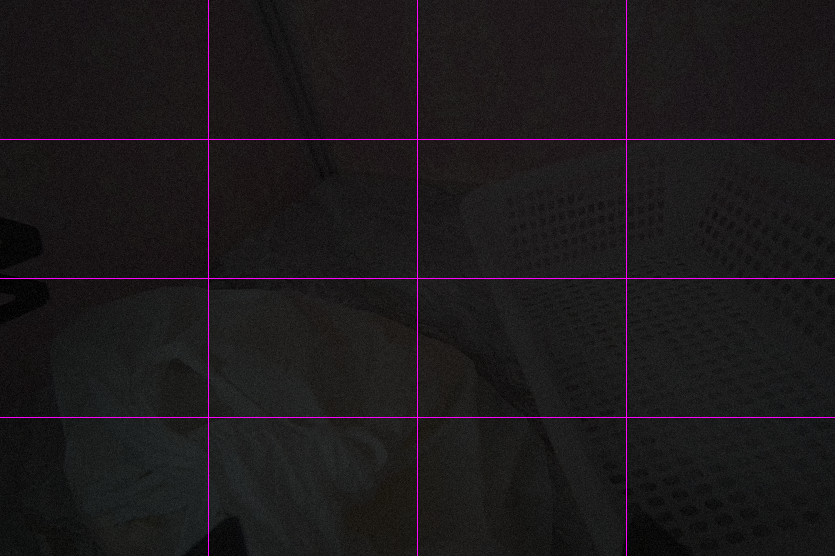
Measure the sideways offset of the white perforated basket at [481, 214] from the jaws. Right by 5.4 centimetres.
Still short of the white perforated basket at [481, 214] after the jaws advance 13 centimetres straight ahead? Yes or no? Yes.
